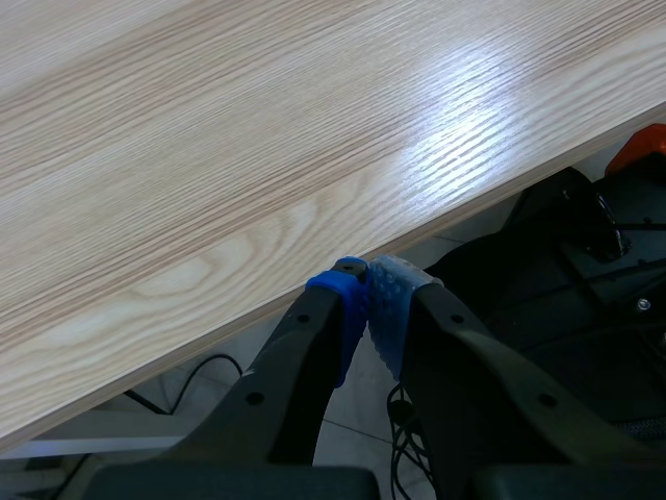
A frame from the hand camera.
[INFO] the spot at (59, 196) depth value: 20.6 cm.
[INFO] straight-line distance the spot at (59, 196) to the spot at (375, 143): 16.1 cm.
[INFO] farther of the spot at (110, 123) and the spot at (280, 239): The spot at (110, 123).
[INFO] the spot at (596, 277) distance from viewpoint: 32.2 cm.
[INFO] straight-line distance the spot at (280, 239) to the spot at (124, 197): 8.6 cm.
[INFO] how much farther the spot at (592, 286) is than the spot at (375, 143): 13.7 cm.
